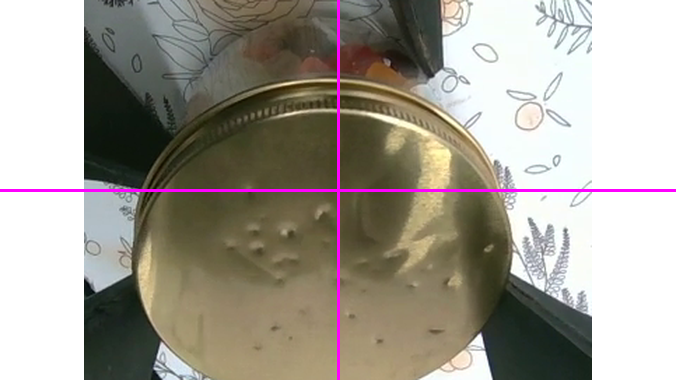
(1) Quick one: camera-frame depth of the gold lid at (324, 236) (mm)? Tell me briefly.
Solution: Somewhere near 113 millimetres.
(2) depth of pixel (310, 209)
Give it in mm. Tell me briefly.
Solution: It's roughly 109 millimetres from the lens.
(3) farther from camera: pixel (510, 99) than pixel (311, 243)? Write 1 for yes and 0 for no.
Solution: 1
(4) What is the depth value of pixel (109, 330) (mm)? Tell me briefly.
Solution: Estimated at 108 millimetres.
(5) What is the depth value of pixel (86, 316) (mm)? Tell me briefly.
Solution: Maybe 102 millimetres.
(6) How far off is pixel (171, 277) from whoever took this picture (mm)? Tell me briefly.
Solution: 115 millimetres, roughly.
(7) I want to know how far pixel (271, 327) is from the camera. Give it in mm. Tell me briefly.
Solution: It's about 125 millimetres away.
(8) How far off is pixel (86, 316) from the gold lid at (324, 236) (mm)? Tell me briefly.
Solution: 48 millimetres or so.
